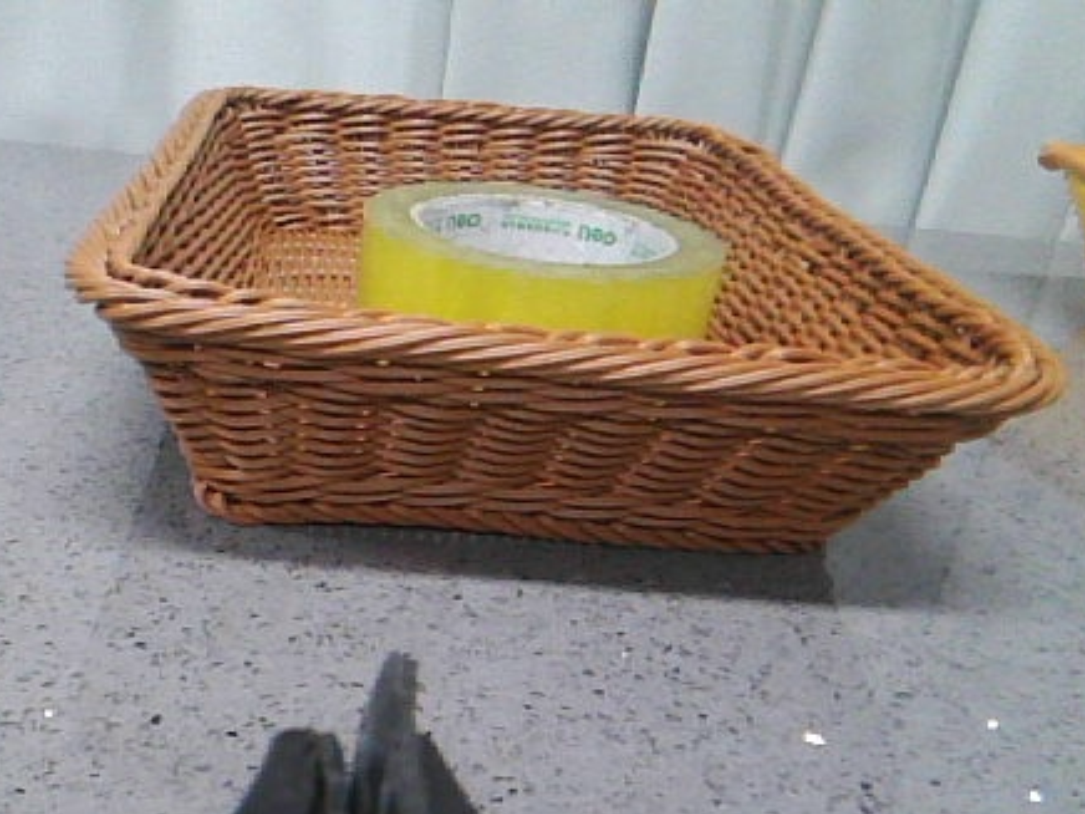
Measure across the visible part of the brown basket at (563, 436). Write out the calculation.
Physical size ≈ 23.4 cm
Edge pixels: (79, 296), (1045, 348)
Apparent size = √((1045 − 79)² + (348 − 296)²) = 967 px
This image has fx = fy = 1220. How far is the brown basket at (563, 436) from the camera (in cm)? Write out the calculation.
Distance = focal length × physical size ÷ apparent size = 1220 × 23.4 ÷ 967 = 29.5 cm
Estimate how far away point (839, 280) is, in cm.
40.4
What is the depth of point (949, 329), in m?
0.338
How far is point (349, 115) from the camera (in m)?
0.565
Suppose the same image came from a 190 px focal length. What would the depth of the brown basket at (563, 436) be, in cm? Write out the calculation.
Distance = focal length × physical size ÷ apparent size = 190 × 23.4 ÷ 967 = 4.6 cm
